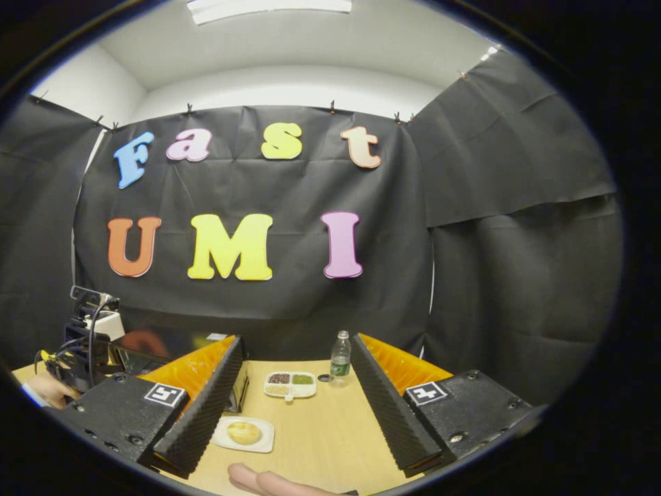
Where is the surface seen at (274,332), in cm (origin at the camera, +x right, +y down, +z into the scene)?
(-21.4, 38.6, 80.9)

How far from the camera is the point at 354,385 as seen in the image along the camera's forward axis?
0.567 meters

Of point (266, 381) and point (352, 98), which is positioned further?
point (352, 98)

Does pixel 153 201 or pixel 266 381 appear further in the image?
pixel 153 201

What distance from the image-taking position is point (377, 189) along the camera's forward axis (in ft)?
3.170

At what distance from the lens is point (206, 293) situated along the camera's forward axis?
771mm

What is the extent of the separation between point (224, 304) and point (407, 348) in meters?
0.857

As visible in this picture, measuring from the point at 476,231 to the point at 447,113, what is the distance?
0.634 metres

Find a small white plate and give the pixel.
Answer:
(261, 444)

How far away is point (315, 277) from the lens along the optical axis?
0.875 m

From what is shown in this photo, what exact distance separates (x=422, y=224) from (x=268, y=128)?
0.924m

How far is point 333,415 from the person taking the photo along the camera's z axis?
1.347 ft

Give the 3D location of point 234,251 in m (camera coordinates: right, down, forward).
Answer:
(-0.383, 0.017, 0.829)

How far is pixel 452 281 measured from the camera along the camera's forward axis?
806mm

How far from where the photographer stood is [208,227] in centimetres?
81.8

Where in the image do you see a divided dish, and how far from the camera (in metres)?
[290,384], 0.553 metres

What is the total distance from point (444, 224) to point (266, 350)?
96.2 centimetres

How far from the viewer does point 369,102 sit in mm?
1132

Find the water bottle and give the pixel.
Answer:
(339, 357)
